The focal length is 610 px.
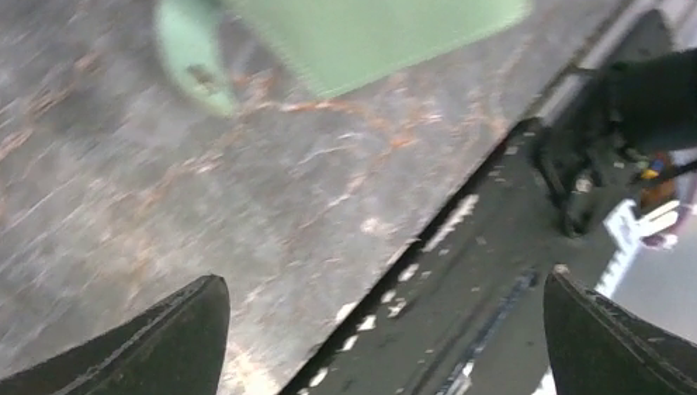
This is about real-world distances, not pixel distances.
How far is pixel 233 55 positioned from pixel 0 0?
80 millimetres

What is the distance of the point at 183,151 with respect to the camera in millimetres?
233

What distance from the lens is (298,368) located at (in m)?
0.255

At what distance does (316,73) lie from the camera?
7.86 inches

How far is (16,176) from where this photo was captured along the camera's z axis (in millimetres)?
201

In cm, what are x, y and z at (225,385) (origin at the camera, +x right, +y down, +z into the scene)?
(-4.7, 7.2, 23.3)

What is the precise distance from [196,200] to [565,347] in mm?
152

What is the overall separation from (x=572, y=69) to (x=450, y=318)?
0.622ft

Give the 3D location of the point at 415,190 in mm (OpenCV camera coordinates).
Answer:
(33, -3, 297)

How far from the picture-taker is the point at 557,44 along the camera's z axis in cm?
37.8

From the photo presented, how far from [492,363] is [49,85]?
24.0 cm

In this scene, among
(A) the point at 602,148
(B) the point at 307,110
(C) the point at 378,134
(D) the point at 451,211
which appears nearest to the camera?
(B) the point at 307,110

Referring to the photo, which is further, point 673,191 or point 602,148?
point 673,191

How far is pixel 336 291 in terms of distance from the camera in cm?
26.6

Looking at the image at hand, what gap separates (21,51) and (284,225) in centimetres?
11.0

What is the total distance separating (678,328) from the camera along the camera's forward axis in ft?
1.415

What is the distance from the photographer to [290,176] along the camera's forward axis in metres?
0.258

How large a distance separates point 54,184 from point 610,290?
0.328 metres

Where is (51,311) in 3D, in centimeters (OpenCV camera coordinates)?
(-9.6, 3.7, 20.2)

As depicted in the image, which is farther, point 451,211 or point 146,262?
point 451,211

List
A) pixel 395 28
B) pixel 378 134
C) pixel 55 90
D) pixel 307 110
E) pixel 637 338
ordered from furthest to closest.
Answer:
pixel 378 134 > pixel 307 110 > pixel 55 90 > pixel 395 28 > pixel 637 338

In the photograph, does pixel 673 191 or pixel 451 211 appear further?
pixel 673 191

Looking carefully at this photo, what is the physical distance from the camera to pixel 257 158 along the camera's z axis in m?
0.250
